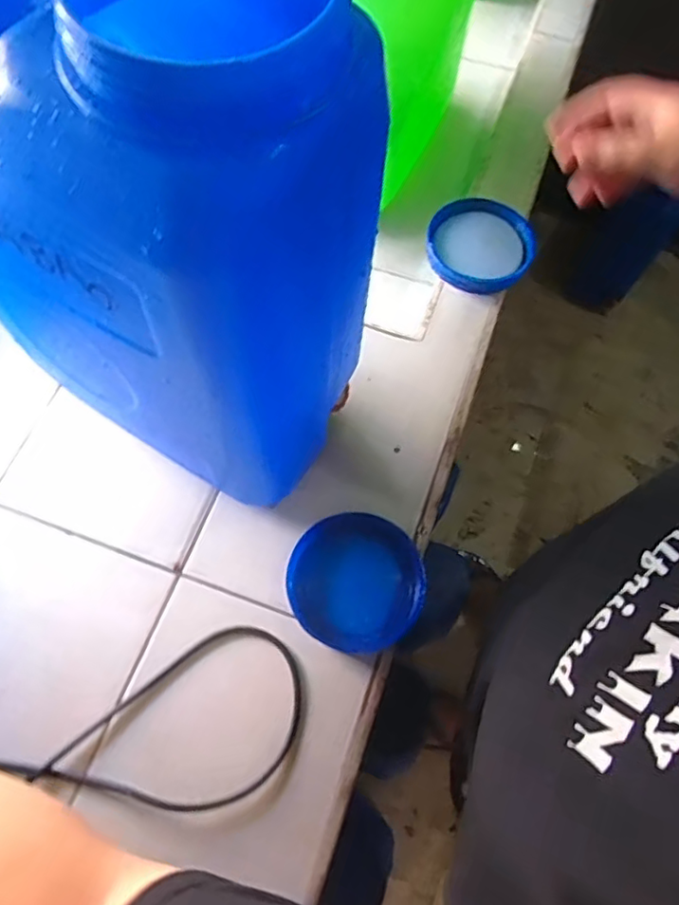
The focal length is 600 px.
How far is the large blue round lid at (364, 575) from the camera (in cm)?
54.5
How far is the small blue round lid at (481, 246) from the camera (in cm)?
68.8
